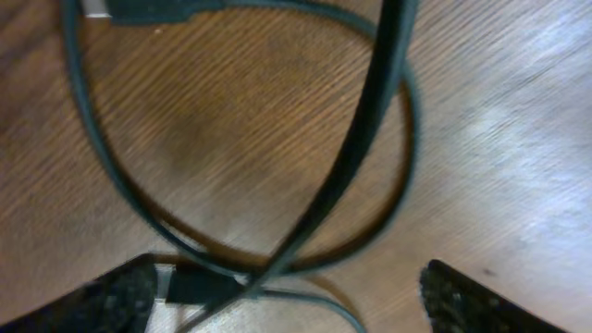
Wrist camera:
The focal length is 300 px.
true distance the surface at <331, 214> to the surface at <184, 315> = 8.6 centimeters.
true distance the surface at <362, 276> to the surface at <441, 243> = 3.9 centimeters.
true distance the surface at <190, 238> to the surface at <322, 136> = 6.9 centimeters.
